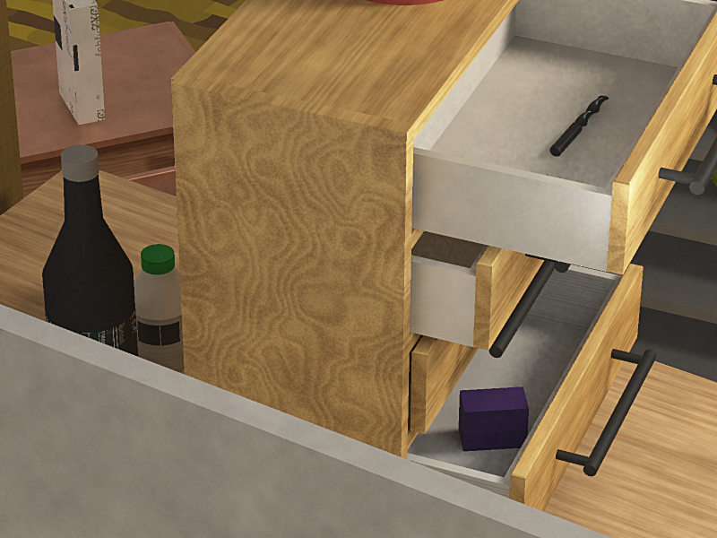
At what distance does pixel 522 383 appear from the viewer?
2.030 metres

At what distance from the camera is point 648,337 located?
3697 mm

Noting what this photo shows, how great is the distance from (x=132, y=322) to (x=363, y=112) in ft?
1.422

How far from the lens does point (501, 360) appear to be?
2.058 metres

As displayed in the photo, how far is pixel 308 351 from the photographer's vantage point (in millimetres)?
1801

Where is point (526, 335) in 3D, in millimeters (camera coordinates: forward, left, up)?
(2087, -145, -58)

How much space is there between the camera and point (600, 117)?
185.6 cm

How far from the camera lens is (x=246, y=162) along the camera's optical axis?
1729mm

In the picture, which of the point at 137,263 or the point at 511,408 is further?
the point at 137,263

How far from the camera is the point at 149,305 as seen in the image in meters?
2.150

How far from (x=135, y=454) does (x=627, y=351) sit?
72.4 cm

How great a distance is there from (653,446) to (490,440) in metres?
0.239

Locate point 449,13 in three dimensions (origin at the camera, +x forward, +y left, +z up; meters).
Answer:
(1.808, -0.068, 0.191)

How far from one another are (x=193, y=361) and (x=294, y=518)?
476mm

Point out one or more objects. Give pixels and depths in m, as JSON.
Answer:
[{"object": "bottle", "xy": [159, 308], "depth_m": 2.150}]

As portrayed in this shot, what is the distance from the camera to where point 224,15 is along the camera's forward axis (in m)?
4.589

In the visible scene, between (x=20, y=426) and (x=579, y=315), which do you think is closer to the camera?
(x=20, y=426)

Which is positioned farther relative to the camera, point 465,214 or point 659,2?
point 659,2
